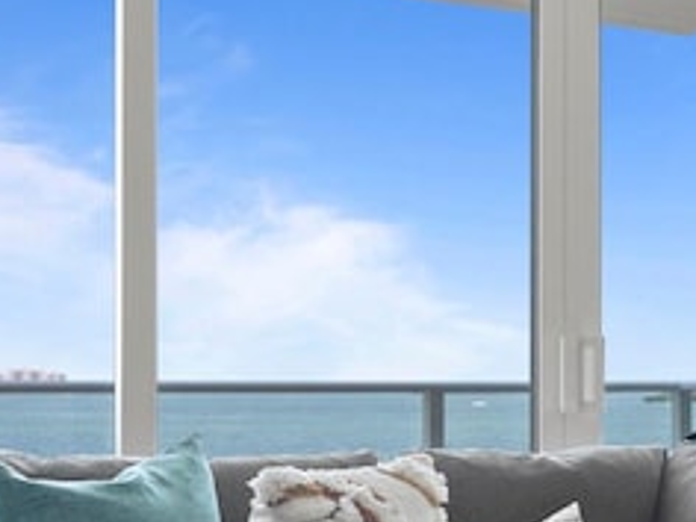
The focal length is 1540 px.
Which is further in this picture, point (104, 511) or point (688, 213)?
point (688, 213)

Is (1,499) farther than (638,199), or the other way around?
(638,199)

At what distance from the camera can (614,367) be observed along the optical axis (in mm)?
4508

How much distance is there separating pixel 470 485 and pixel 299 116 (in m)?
2.26

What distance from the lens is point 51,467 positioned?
310cm

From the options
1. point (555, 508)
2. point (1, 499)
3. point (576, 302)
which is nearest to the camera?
point (1, 499)

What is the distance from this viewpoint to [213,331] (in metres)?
4.64

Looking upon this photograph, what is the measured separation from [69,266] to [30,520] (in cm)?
283

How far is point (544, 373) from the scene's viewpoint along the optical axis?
4.33 metres

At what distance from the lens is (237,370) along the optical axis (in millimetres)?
4767

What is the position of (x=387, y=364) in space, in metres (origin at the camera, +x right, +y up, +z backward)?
(0.13, -0.33, -5.00)

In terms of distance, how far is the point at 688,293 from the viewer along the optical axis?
186 inches

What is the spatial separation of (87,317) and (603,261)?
146 cm

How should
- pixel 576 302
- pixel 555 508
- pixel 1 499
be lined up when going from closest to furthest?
pixel 1 499 → pixel 555 508 → pixel 576 302

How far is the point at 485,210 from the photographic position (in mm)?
4835

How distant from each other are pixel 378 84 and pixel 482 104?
538mm

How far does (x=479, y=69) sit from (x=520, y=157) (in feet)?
1.95

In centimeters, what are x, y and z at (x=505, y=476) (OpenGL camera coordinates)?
(36, -49, -348)

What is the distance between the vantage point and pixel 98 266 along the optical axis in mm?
4313

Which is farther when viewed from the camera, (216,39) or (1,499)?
(216,39)

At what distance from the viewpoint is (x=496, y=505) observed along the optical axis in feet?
11.2

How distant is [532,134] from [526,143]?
0.14ft

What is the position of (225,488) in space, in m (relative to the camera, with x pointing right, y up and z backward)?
(-0.25, -0.47, -3.21)
